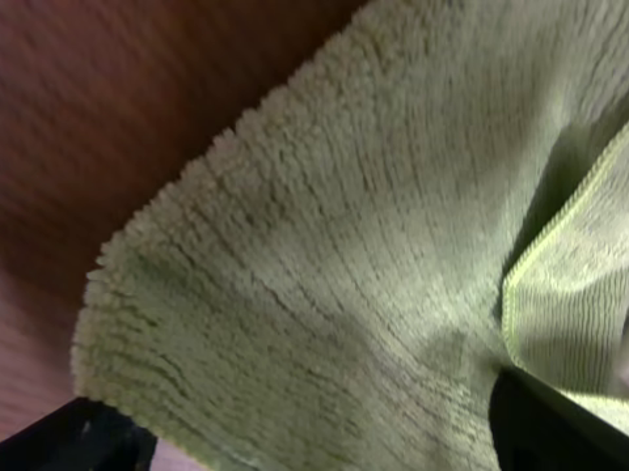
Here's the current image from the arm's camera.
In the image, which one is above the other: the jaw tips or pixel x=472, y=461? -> In the image, the jaw tips are above pixel x=472, y=461.
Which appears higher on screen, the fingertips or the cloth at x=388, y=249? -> In the 2D image, the cloth at x=388, y=249 appears higher than the fingertips.
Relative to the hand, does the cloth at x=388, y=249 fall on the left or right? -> From what I can see, right.
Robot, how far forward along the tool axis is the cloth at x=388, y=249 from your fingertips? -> Something like 3.3 cm.
